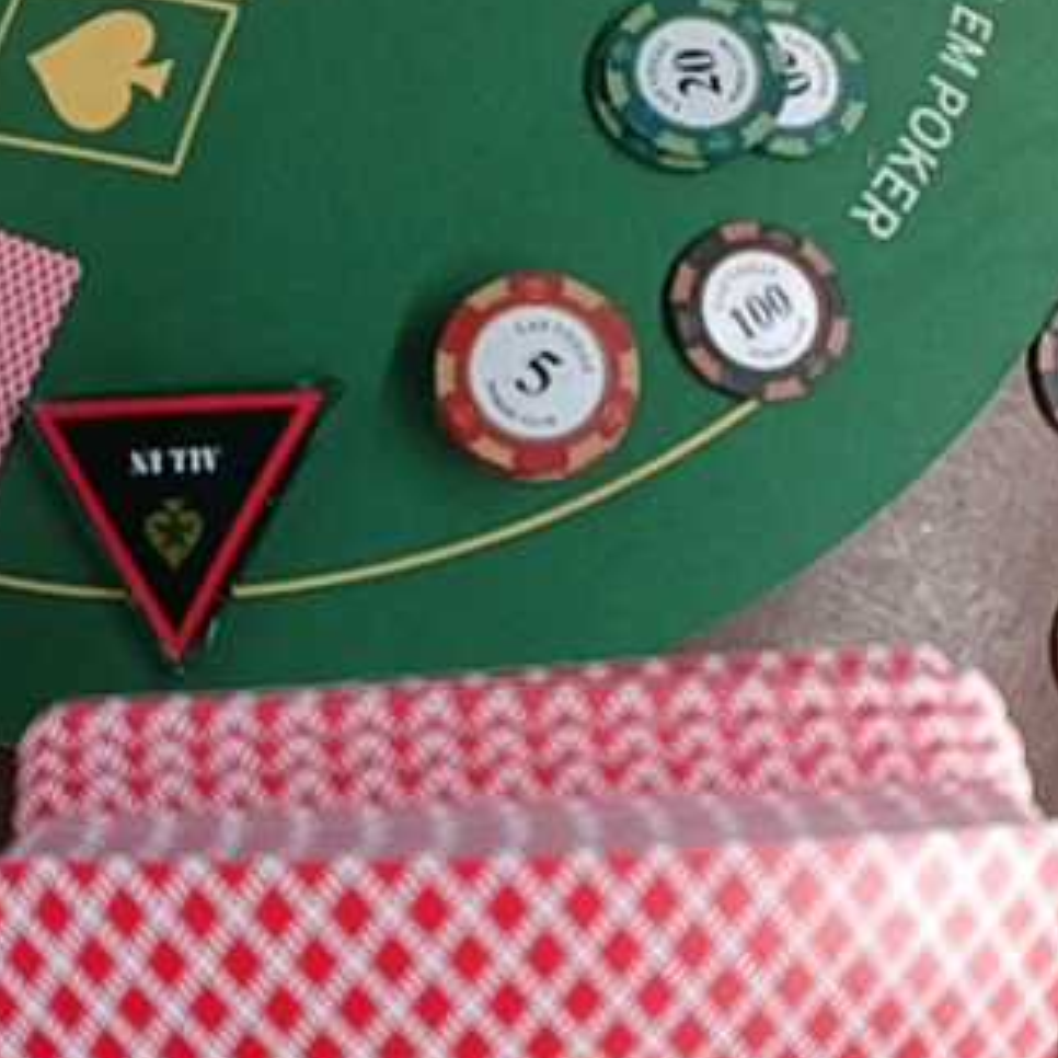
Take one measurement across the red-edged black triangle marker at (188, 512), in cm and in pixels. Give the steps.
True span ≈ 5.1 cm
Opposite edges: (183, 394), (195, 644)
Span in the image = √((195 − 183)² + (644 − 394)²) = 250 px
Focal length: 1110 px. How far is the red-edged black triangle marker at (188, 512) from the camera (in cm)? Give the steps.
Depth = focal length × true span / span in the image = 1110 × 5.1 / 250 = 22.6 cm
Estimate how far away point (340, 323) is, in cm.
22.1
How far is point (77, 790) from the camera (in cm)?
6.0
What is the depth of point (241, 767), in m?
0.06
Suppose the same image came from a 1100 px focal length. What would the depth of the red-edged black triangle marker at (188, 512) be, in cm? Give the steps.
Depth = focal length × true span / span in the image = 1100 × 5.1 / 250 = 22.4 cm
